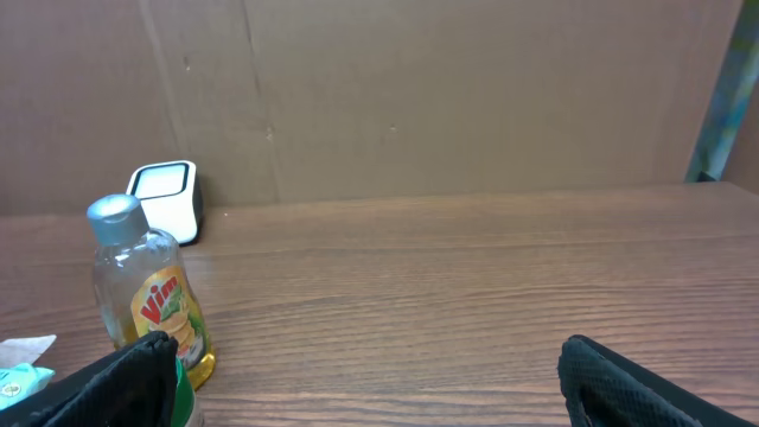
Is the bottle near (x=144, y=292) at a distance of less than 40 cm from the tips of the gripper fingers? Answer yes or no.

Yes.

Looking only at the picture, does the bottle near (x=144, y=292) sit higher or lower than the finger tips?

Higher.

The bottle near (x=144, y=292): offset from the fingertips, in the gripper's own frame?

16.0 cm left, then 8.8 cm down, then 14.3 cm forward.

